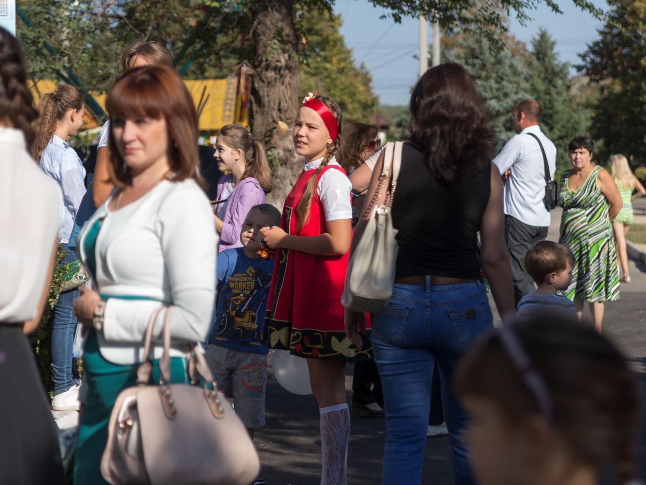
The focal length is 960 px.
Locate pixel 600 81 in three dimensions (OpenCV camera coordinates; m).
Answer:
(16.24, -9.43, 57.46)

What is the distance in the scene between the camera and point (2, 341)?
8.20ft

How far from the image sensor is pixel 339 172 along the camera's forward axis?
4678mm

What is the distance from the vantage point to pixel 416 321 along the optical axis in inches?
151

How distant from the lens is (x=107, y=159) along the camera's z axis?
9.88 ft

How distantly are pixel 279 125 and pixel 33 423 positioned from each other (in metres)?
12.5

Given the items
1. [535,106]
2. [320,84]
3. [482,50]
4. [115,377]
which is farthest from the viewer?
[482,50]

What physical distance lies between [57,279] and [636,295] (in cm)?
957

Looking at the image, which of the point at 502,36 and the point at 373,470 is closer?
the point at 373,470

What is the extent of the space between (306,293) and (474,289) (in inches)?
43.8

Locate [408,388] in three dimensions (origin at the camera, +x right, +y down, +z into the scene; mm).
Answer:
(341, 587, 3891)

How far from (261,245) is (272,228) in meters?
0.41

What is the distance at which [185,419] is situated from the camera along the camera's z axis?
2.55 m

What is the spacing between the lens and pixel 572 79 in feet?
211

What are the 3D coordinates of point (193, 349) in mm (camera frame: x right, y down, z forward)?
(-374, 308, 2748)

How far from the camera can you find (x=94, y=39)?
15.0 metres

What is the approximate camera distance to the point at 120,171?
296 cm

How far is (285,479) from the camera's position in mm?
5461

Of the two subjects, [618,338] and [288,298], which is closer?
[288,298]

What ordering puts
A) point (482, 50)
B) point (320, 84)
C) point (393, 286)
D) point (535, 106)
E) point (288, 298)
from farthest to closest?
point (482, 50)
point (320, 84)
point (535, 106)
point (288, 298)
point (393, 286)

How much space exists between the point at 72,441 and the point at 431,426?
371 cm

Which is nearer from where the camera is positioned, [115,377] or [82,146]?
[115,377]

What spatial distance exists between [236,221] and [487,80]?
158ft
